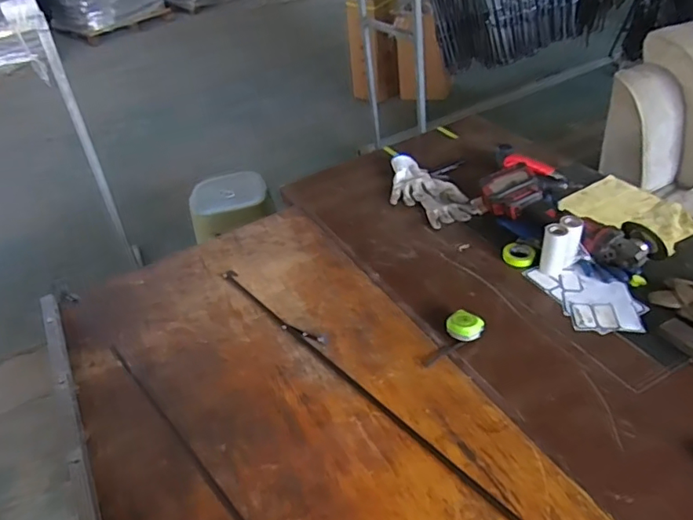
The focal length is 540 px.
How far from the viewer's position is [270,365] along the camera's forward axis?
0.996 m

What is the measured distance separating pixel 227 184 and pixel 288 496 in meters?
1.500

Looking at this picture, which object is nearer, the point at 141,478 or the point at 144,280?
the point at 141,478

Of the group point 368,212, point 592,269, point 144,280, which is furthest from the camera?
point 368,212

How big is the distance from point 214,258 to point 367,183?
18.69 inches

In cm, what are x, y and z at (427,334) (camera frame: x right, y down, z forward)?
(15.1, 14.0, 101.4)

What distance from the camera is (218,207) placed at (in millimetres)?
2096

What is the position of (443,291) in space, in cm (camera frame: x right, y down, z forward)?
(19.5, 6.3, 109.5)

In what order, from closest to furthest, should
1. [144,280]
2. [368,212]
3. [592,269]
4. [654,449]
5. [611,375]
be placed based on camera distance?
1. [654,449]
2. [611,375]
3. [592,269]
4. [144,280]
5. [368,212]

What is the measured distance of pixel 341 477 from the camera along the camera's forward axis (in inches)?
31.40

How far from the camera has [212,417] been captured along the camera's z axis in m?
0.901

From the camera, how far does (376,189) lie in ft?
4.758

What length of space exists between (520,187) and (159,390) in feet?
2.929

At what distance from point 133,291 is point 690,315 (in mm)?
1108

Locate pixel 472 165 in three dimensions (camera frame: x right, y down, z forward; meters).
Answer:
(0.387, -0.290, 1.666)

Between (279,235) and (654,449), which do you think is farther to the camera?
(279,235)

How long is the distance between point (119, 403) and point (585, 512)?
74.6 centimetres

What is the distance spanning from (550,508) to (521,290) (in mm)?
456

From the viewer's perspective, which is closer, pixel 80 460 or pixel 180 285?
pixel 80 460

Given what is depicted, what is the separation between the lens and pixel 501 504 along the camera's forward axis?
29.81 inches

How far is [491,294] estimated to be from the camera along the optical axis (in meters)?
1.060

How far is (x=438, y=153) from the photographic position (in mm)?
1750

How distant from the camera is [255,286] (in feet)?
3.875
